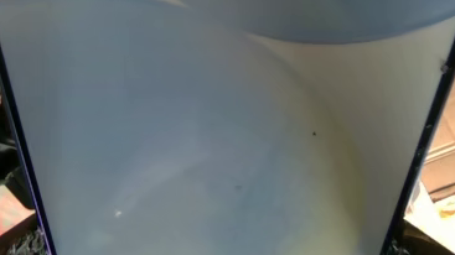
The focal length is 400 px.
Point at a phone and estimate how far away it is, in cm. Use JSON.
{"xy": [223, 118], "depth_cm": 7.1}
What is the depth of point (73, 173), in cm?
7.7
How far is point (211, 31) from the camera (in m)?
0.064
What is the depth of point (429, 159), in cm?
93.1
